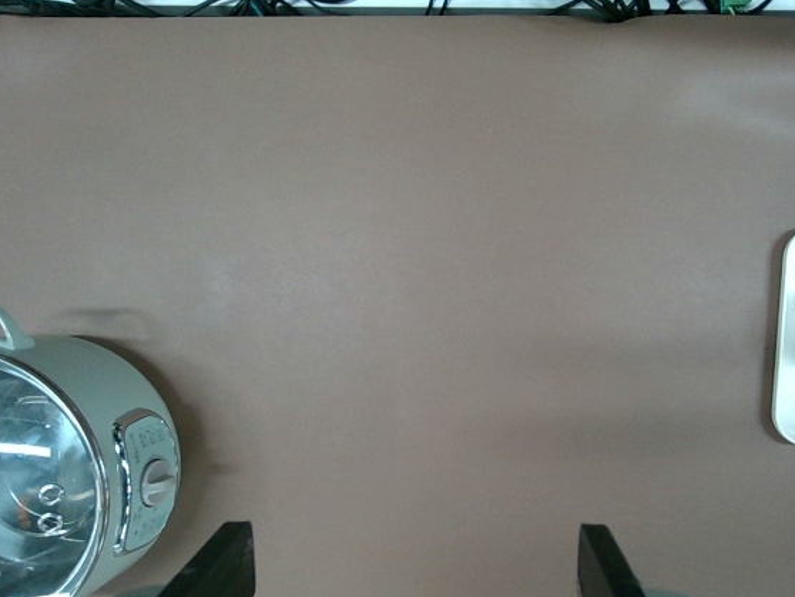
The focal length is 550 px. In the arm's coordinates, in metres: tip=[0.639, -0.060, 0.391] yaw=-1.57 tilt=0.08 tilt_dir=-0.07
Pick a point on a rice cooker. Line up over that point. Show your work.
Rice cooker: at (83, 435)
Going straight down, the gripper lands at: (439, 405)
Gap right in the picture ≈ -0.274 m
Gap up in the picture ≈ -0.005 m
Picture right, in the arm's axes = (cos(yaw), sin(yaw)) = (cos(-1.57), sin(-1.57)) = (0.001, -1.000)
Picture up, in the arm's axes = (-sin(yaw), cos(yaw)) = (1.000, 0.001)
Move = gap right × picture right + gap up × picture up = -0.274 × (0.001, -1.000) + (-0.005) × (1.000, 0.001) = (-0.005, 0.274) m
Target = tip + move = (0.639, -0.060) + (-0.005, 0.274) = (0.634, 0.214) m
Length of the move = √((-0.005)² + 0.274²) = 0.274 m
Already lined up (within 0.02 m)? 0.274 ≥ 0.02, so no
